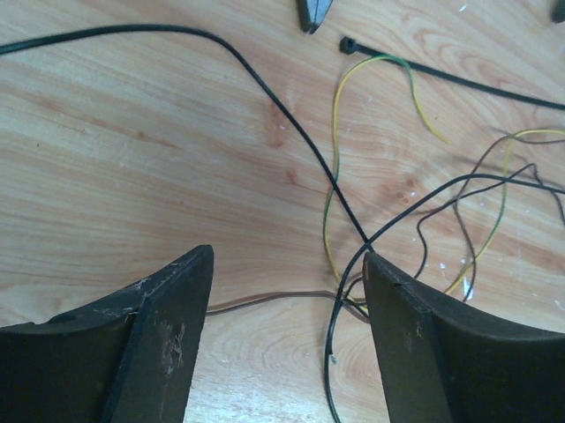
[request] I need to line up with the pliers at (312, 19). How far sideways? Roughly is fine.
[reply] 1 cm right
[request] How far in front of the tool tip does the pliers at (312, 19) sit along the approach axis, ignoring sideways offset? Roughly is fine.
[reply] 11 cm
